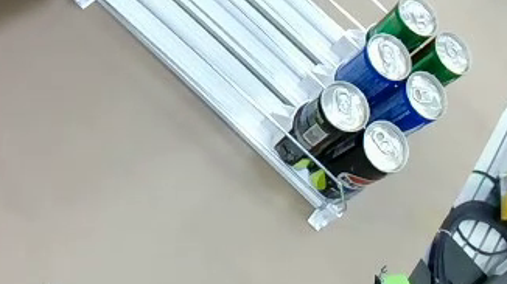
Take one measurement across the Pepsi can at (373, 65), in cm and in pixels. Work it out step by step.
Physical size ~ 5.1 cm
Edges: (359, 51), (396, 88)
Size in the image = sqrt((396 - 359)**2 + (88 - 51)**2) = 52 px
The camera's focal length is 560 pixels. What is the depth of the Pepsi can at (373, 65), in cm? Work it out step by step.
Distance = focal length * physical size / size in the image = 560 * 5.1 / 52 = 54.9 cm
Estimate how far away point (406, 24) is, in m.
0.548
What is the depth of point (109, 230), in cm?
54.8
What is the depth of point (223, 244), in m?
0.572
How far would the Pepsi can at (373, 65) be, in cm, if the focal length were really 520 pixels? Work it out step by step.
Distance = focal length * physical size / size in the image = 520 * 5.1 / 52 = 51.0 cm
